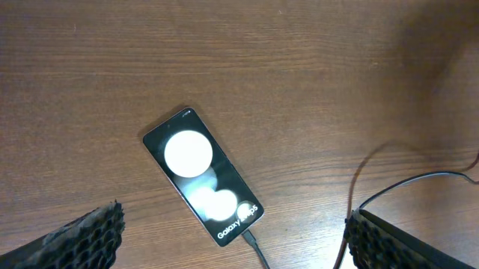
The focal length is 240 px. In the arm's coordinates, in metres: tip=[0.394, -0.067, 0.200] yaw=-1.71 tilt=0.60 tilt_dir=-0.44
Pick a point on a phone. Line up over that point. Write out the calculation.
Phone: pixel (202, 174)
Where the gripper would land: (205, 181)
Error right in the picture ≈ -0.003 m
Error up in the picture ≈ 0.009 m
Picture right, in the arm's axes = (cos(yaw), sin(yaw)) = (cos(-1.71), sin(-1.71)) = (-0.139, -0.990)
Picture up, in the arm's axes = (-sin(yaw), cos(yaw)) = (0.990, -0.139)
Move = error right · picture right + error up · picture up = -0.003 · (-0.139, -0.990) + 0.009 · (0.990, -0.139) = (0.009, 0.002) m
Goal = tip + move = (0.394, -0.067) + (0.009, 0.002) = (0.403, -0.065) m
Distance to move = √(0.009² + 0.002²) = 0.009 m
Lined up before the move (within 0.02 m)? 0.009 < 0.02, so yes
